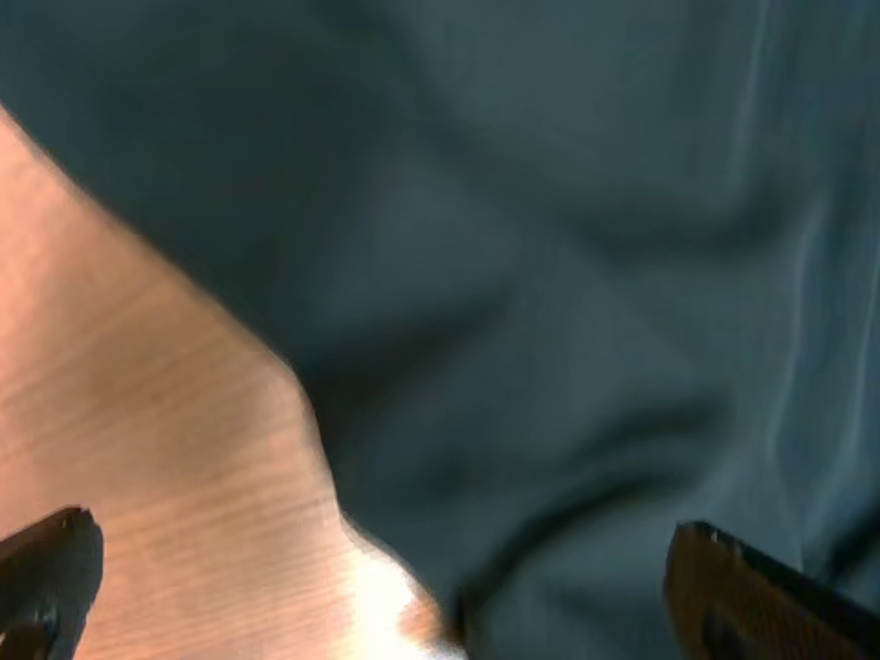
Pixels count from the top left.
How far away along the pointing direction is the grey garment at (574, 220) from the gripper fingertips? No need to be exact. 131 millimetres
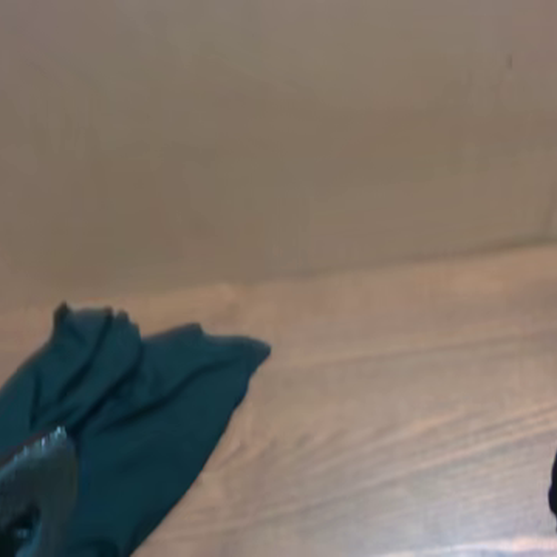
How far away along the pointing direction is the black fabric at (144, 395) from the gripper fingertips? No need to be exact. 329 millimetres
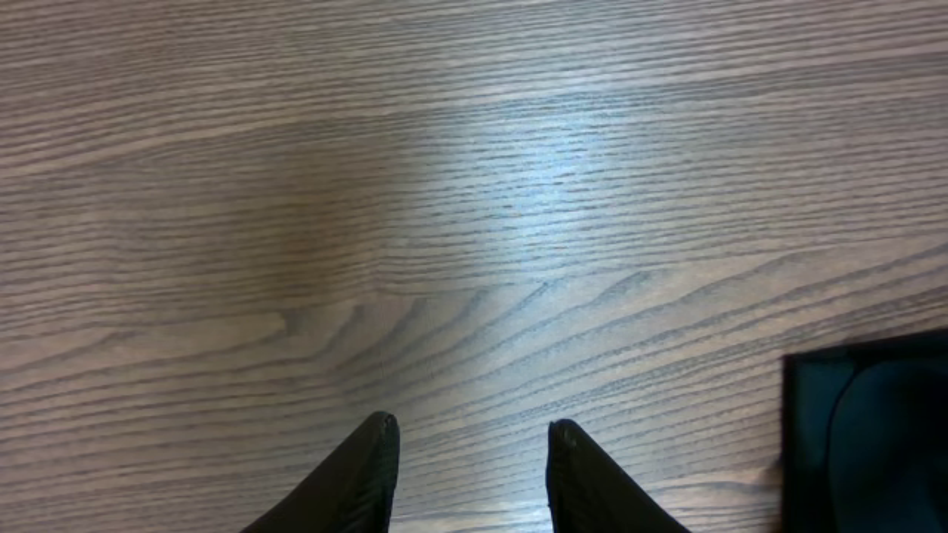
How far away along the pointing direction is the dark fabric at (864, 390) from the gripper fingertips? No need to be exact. 138 millimetres
